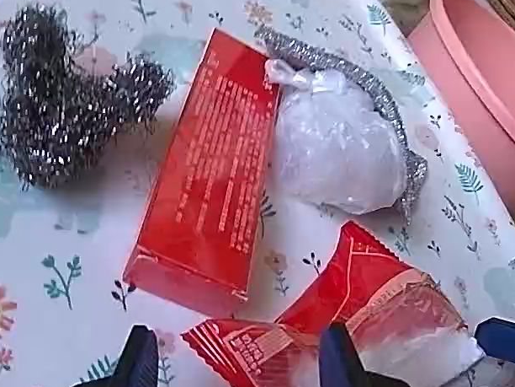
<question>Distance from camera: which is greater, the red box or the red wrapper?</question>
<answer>red box</answer>
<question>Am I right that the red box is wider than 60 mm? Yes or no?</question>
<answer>No.</answer>
